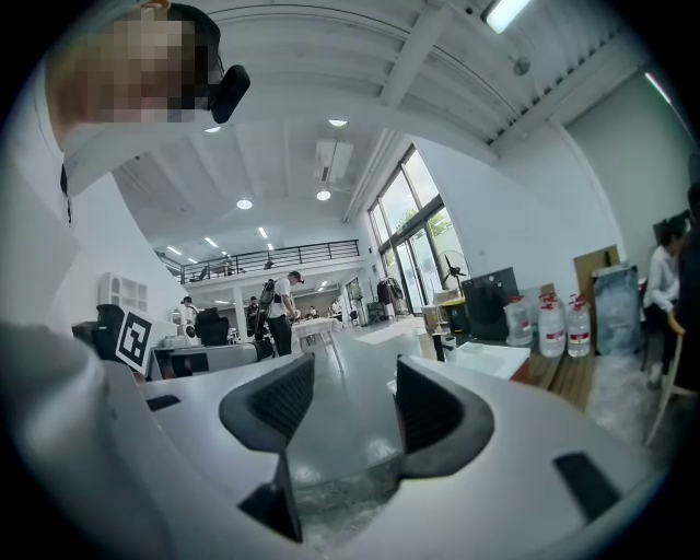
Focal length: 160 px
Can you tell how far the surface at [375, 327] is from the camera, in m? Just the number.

4.686

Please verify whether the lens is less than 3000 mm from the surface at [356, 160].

Nope

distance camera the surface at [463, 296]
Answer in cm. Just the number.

252.9

